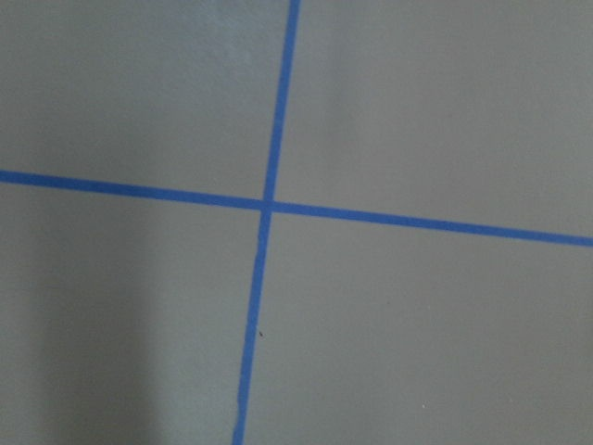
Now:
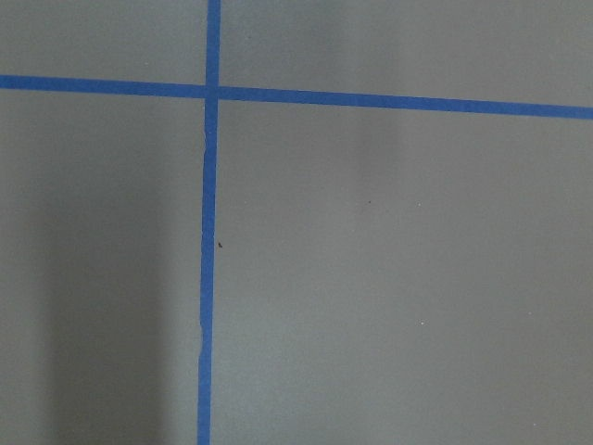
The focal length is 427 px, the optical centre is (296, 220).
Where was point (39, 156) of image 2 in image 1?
[114, 249]
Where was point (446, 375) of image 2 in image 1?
out of view
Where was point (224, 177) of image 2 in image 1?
[270, 276]
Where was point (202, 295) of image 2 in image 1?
[241, 377]
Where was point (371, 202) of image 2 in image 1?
[388, 304]
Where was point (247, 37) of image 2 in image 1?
[300, 162]
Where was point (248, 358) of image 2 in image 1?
[276, 434]
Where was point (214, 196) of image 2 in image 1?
[260, 292]
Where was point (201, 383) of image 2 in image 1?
out of view
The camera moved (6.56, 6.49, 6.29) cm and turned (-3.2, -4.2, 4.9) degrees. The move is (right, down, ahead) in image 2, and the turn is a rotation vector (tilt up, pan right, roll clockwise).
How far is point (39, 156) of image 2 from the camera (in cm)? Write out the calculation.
Same point in image 1: (114, 249)
Lens distortion: small
Corrected for the turn = (114, 249) rotated by (3.2, 4.2, -4.9) degrees = (152, 238)
Disparity in x = 152 - 39 = 113 px
Pixels from centre = 152 - 296 = -144 px
Depth = (focal length * move right - pixels from centre * move ahead) / disparity = (427 * 6.56 - (-144) * 6.29) / 113 = (2801.12 - (-905.76)) / 113 = 3706.88 / 113 = 32.8 cm
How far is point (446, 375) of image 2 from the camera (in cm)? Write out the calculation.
Same point in image 1: out of view, so can't triangulate
Estimated depth ~ 36.8 cm
